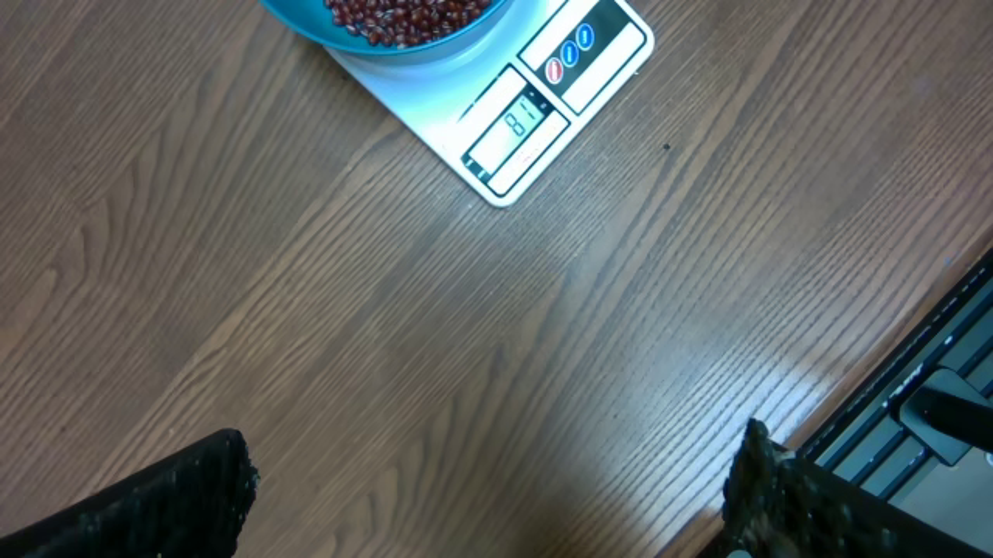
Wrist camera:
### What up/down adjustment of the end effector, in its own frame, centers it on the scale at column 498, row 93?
The up/down offset of the scale at column 498, row 93 from the tool axis, in the end effector's frame, is 1.5 inches up.

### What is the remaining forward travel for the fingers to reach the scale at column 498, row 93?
Along the gripper's pointing direction, the scale lies ahead of the fingertips by 10.8 inches.

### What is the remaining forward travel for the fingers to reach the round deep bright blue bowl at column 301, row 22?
Along the gripper's pointing direction, the round deep bright blue bowl lies ahead of the fingertips by 8.9 inches.

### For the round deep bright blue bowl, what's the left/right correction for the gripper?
Lining my fingers up with the round deep bright blue bowl takes a sideways move of 4.1 inches left.

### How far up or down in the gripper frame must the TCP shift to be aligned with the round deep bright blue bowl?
The up/down offset of the round deep bright blue bowl from the tool axis, in the gripper's frame, is 3.1 inches up.

